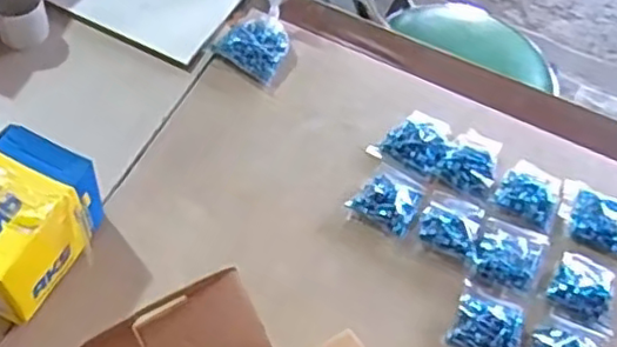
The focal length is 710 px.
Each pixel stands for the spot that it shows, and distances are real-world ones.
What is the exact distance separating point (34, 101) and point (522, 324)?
0.585m

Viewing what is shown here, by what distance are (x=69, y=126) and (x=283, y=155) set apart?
0.247 meters

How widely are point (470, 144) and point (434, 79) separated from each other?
0.477 feet

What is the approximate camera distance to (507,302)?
726mm

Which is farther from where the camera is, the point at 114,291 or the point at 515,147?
the point at 515,147

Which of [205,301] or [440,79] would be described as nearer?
[205,301]

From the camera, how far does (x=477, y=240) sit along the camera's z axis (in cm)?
75.4

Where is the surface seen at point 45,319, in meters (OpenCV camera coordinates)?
(-0.254, 0.141, 0.674)

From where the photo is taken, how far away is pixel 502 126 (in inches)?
34.76

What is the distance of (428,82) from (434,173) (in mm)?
168

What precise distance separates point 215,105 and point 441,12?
0.711 meters

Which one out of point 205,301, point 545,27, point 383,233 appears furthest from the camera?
point 545,27

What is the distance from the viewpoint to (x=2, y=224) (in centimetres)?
61.8

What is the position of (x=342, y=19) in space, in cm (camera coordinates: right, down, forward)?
(4.6, -21.2, 98.1)

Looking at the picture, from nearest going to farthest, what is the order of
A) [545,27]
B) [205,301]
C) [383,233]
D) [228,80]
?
[205,301] → [383,233] → [228,80] → [545,27]

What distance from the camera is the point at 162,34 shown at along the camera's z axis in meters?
0.865

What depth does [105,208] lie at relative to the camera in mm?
731

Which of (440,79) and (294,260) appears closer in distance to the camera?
(294,260)

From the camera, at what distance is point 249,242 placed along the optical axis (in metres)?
0.730

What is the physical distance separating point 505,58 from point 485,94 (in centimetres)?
47.2

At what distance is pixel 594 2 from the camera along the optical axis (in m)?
2.450

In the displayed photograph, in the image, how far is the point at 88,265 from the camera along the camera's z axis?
697 mm

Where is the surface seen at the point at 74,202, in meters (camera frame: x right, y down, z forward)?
(-0.219, 0.028, 0.653)
